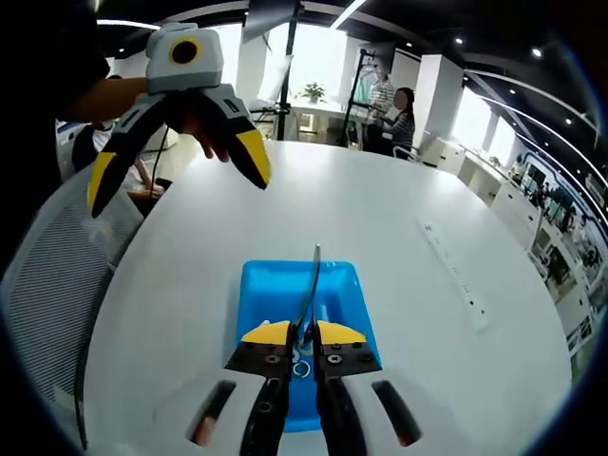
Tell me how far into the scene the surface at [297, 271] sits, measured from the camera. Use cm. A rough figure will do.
The camera is 22 cm from the surface at [297, 271].
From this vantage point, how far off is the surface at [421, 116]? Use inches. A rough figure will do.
About 120 in.
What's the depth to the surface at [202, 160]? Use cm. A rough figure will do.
The depth is 51 cm.
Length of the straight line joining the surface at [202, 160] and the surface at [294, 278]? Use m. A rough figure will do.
Best guess: 0.49 m.
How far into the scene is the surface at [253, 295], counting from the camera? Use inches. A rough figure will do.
Its depth is about 9 in.
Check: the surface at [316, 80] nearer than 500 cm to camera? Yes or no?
Yes
